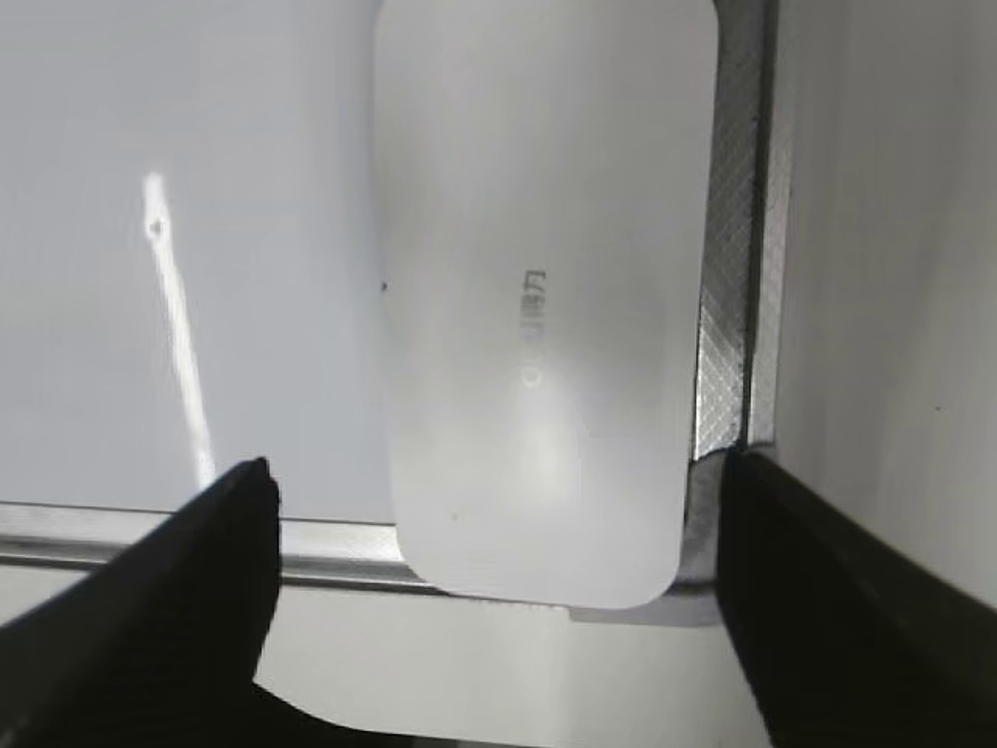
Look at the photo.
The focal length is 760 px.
(1) Relative to my fingertips, how far to the side is the smooth rounded eraser seen at <539, 296>?
Solution: Right by 1.0 cm
(2) How far is it, along the gripper's heading, from the fingertips to the smooth rounded eraser seen at <539, 296>?
Solution: 4.1 cm
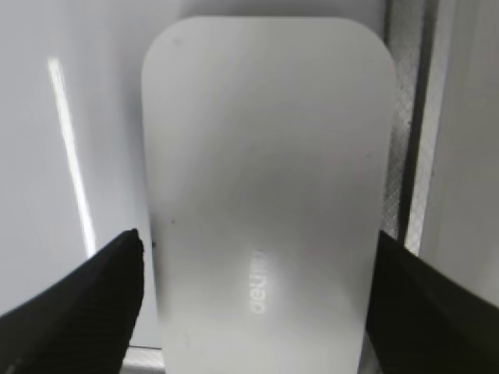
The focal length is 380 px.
(3) Relative to my fingertips, how far to the side is the eraser seen at <266, 194>?
Solution: Right by 0.5 cm
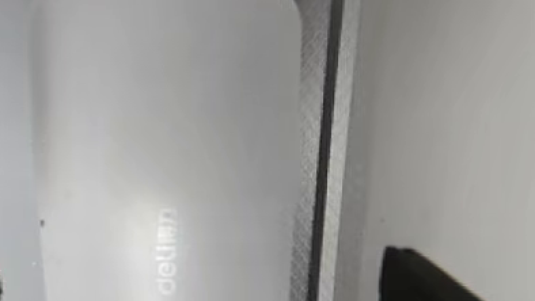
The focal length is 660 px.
(4) Relative to my fingertips, how far to the side is the frame rail seen at <321, 197>?
Solution: Right by 4.1 cm
